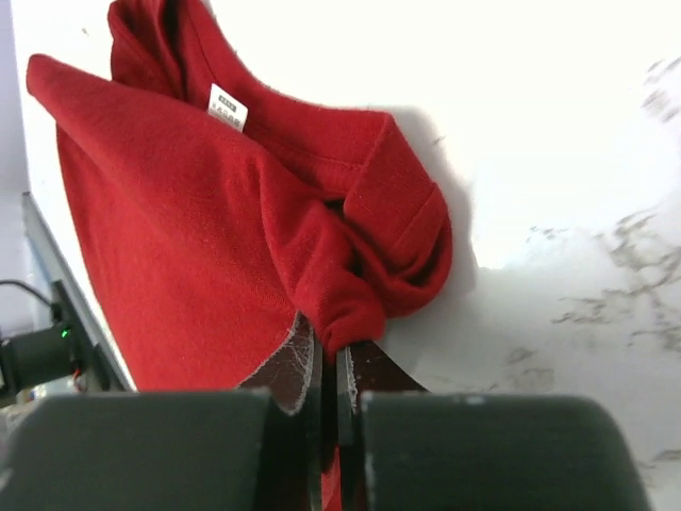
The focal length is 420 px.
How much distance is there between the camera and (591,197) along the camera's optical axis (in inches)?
3.67

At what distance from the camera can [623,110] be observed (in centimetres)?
8.6

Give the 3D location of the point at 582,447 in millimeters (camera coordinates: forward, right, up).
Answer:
(31, 18, -14)

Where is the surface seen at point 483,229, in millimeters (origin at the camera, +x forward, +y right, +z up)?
(113, 39, 7)

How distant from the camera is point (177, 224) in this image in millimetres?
169

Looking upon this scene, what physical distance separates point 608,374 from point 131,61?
9.50 inches

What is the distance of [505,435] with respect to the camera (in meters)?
0.031

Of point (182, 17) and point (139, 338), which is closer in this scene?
point (182, 17)

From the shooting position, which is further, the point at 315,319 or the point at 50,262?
the point at 50,262

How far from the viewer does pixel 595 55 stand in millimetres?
88

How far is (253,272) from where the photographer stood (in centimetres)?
15.8

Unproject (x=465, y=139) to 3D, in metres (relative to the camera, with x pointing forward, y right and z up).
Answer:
(0.112, 0.034, 0.032)

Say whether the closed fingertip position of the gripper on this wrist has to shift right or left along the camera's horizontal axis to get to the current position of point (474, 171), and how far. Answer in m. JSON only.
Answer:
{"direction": "right", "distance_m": 0.038}

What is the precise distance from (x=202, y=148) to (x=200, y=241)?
0.120 feet

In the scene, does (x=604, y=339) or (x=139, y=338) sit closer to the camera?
(x=604, y=339)

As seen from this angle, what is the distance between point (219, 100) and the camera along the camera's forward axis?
0.180 m

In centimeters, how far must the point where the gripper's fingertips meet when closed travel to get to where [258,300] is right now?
3.4

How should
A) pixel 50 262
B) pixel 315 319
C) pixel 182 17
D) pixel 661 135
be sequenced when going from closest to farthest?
1. pixel 661 135
2. pixel 315 319
3. pixel 182 17
4. pixel 50 262

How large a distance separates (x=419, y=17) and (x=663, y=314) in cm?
9.6

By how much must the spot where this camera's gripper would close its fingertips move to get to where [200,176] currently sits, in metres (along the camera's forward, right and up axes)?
(0.014, -0.052, 0.052)

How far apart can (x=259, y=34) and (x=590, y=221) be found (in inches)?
5.57

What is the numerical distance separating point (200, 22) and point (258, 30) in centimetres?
4.0

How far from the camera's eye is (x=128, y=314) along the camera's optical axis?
0.261 m

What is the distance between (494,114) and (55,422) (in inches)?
4.25

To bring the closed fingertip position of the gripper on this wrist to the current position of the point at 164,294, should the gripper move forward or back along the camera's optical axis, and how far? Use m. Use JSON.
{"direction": "forward", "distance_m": 0.074}

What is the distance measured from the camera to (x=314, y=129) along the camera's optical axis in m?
0.148

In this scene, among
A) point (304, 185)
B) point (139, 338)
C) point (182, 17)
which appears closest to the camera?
point (304, 185)
